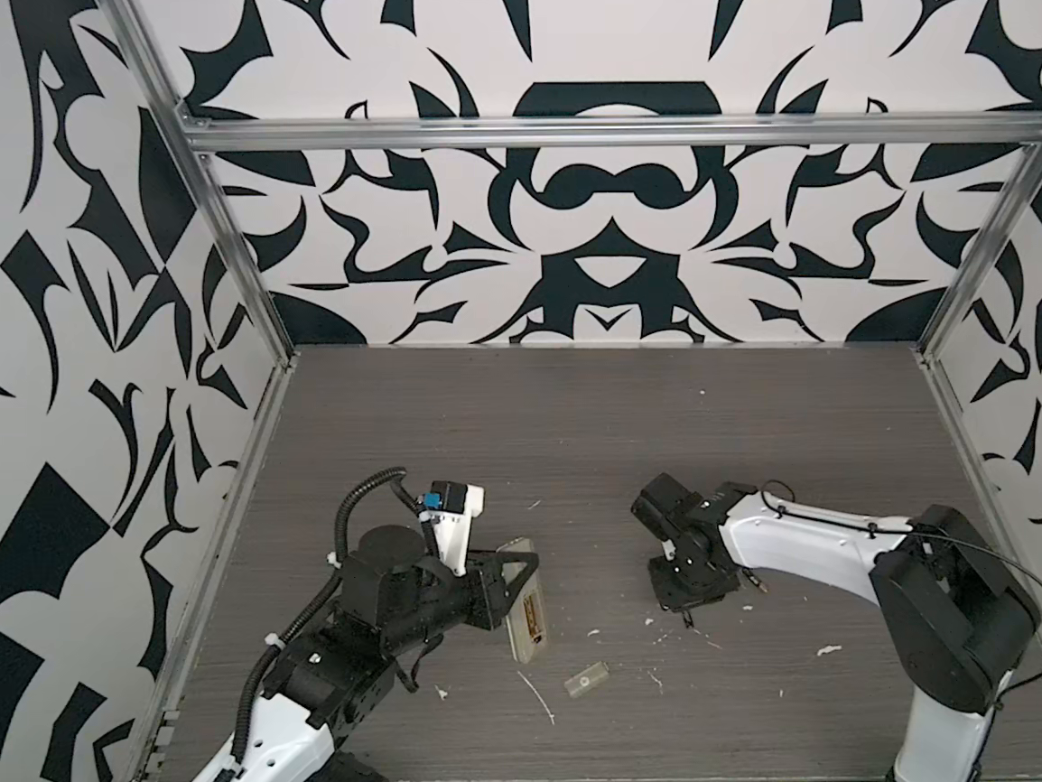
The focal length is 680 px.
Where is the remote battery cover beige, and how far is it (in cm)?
(598, 673), 86.6 cm
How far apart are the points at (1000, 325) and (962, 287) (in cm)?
10.0
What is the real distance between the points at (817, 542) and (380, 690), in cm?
38.9
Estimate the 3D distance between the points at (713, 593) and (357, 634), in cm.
43.4
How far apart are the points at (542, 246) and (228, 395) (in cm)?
56.4
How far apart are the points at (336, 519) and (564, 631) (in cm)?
44.4
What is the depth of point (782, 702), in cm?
85.1
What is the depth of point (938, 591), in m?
0.496
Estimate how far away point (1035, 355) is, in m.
1.007
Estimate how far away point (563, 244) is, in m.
1.116
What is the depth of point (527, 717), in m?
0.836
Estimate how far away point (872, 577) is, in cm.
50.3
